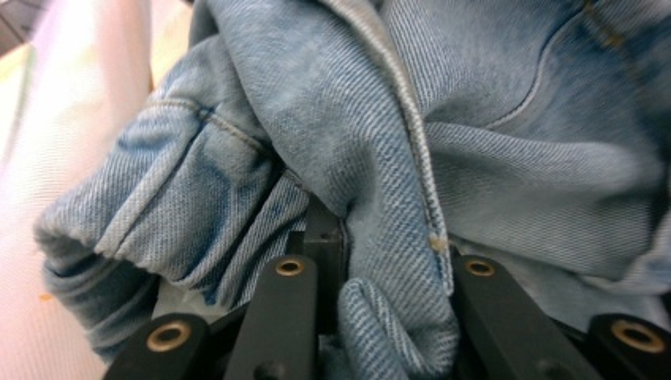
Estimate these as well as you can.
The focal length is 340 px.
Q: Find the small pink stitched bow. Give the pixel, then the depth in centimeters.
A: I can't spot any small pink stitched bow.
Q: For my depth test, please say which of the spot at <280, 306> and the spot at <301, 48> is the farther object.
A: the spot at <301, 48>
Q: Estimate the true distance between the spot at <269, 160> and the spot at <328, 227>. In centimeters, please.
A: 2.9 centimetres
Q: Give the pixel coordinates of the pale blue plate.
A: I don't see the pale blue plate anywhere in the frame.
